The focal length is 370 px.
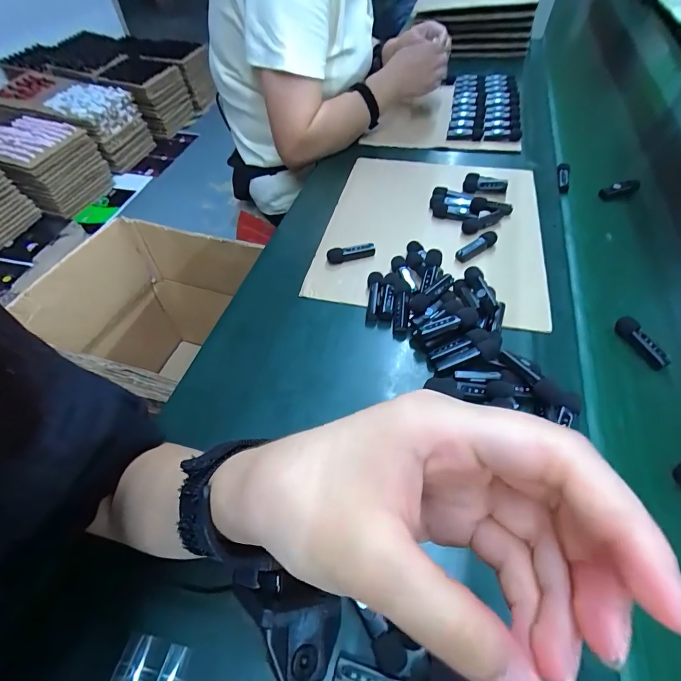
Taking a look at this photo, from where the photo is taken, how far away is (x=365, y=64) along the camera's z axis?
70.3 cm

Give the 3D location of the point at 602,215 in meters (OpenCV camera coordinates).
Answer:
(0.397, -0.189, 0.556)

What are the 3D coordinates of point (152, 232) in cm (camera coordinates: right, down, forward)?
(-36.0, -20.6, 70.4)

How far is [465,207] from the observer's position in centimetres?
53.2

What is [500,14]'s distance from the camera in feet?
2.91

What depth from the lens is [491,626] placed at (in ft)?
0.30

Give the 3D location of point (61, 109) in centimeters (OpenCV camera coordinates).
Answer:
(-151.2, -125.3, 198.9)

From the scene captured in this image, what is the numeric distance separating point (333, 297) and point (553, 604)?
0.39 meters

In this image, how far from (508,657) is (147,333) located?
1057mm

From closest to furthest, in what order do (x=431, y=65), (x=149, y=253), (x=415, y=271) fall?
(x=415, y=271)
(x=431, y=65)
(x=149, y=253)

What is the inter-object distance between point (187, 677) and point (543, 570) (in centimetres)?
26.8

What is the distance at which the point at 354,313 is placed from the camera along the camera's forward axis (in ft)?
1.48

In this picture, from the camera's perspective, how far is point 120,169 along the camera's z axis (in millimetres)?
2072

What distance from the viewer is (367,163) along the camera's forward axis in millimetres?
659

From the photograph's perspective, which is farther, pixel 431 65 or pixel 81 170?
pixel 81 170

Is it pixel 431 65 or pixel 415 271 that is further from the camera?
pixel 431 65

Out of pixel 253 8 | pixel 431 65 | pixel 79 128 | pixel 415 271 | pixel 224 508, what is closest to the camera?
pixel 224 508

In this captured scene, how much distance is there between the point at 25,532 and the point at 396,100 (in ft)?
2.87

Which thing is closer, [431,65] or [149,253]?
[431,65]

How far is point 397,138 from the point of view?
28.26 inches

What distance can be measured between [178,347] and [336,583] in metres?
1.01

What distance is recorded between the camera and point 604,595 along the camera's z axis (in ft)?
0.29

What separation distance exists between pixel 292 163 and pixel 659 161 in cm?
106.0
